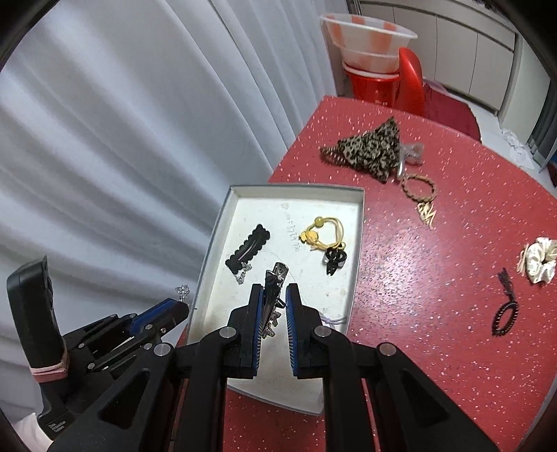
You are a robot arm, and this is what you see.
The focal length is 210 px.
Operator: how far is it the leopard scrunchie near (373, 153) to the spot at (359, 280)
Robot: About 18.3 cm.
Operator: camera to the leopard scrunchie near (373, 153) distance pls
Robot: Looks like 27.2 cm.
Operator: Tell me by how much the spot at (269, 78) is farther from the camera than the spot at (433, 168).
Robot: Looks like 21.3 cm.
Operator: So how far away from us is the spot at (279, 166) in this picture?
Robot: 36.4 cm.
